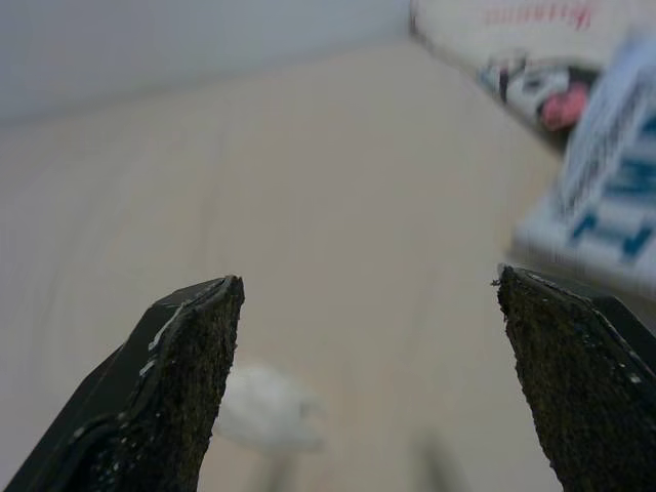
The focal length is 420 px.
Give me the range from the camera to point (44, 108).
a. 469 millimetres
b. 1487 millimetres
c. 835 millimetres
c
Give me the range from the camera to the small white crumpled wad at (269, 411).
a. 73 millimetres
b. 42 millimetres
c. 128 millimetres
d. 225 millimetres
d
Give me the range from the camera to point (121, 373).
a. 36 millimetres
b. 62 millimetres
b
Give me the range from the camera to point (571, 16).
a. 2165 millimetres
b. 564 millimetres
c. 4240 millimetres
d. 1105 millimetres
b
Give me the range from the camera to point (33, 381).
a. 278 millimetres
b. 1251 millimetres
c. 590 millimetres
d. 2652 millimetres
a
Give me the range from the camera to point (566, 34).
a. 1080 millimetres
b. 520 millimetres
b
